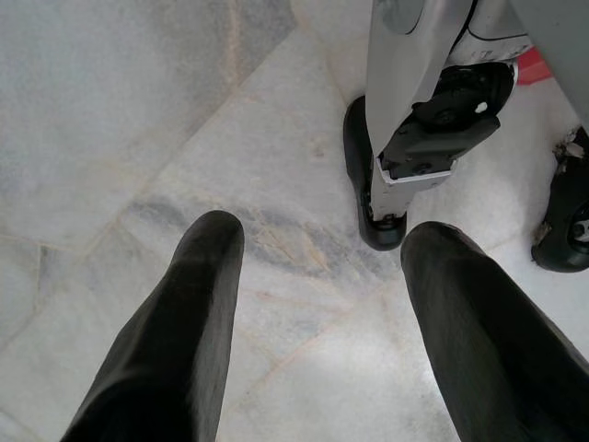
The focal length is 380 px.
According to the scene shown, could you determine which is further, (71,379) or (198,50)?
(71,379)

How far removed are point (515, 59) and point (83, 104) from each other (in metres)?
0.523

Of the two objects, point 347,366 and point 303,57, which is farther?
point 347,366

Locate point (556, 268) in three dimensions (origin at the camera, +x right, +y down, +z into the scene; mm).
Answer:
(350, 65, 495)

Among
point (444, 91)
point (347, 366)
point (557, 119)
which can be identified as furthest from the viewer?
point (347, 366)

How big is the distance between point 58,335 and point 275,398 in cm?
35.7

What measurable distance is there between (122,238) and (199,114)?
0.705 feet

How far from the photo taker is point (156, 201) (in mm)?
534

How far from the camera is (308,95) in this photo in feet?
1.617

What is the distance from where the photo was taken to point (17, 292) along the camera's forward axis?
0.576 m

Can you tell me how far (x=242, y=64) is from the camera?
19.27 inches

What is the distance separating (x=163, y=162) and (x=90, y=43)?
0.180m

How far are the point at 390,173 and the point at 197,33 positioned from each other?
0.348 meters

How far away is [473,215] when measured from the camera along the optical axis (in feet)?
1.692

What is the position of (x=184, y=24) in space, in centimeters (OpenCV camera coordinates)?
(-14.4, -25.4, 48.3)

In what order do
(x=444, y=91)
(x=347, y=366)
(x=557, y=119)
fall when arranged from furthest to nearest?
(x=347, y=366)
(x=557, y=119)
(x=444, y=91)

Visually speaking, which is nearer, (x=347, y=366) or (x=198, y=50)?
(x=198, y=50)

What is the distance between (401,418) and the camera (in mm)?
579

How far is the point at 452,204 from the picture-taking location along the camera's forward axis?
0.514 metres

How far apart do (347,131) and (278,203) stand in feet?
0.452

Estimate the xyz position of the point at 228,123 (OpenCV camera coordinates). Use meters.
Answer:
(-0.091, -0.131, 0.507)

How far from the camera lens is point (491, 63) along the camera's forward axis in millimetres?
185

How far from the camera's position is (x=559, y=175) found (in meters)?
0.489
